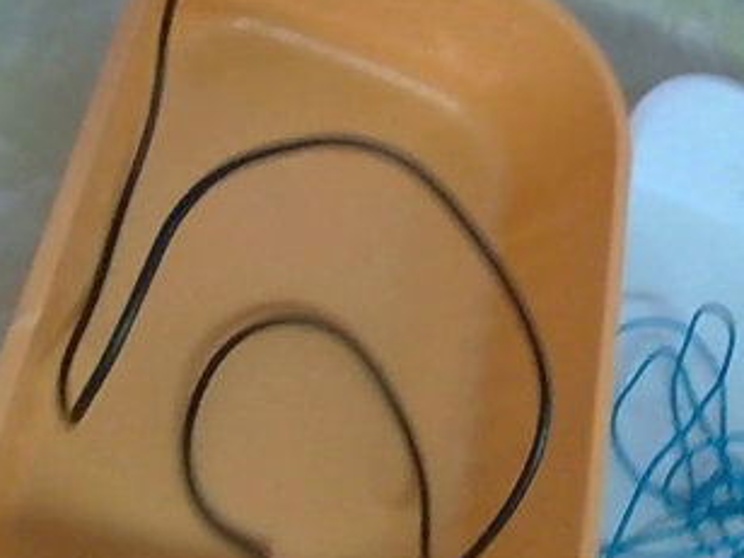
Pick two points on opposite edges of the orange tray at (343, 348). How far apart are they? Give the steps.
Real span ~ 16.6 cm
Edge pixels: (12, 319), (611, 373)
Apparent span = sqrt((611 - 12)**2 + (373 - 319)**2) = 601 px
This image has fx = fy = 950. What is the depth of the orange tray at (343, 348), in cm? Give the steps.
Depth = focal length * real span / apparent span = 950 * 16.6 / 601 = 26.2 cm
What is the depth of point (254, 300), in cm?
31.0
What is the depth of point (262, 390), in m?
0.302
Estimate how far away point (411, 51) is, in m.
0.342
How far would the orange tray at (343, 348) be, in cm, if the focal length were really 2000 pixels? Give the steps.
Depth = focal length * real span / apparent span = 2000 * 16.6 / 601 = 55.2 cm
